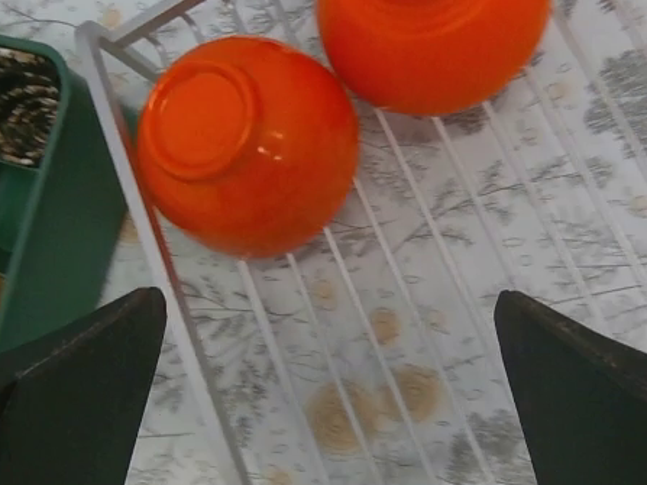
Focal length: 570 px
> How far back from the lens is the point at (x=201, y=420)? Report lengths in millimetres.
~337mm
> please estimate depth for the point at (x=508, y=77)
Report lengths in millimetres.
~250mm
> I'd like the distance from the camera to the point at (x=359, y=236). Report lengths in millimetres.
~318mm
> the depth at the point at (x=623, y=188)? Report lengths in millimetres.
~280mm
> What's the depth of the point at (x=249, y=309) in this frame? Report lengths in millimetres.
~334mm
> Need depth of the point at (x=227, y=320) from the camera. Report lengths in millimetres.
~338mm
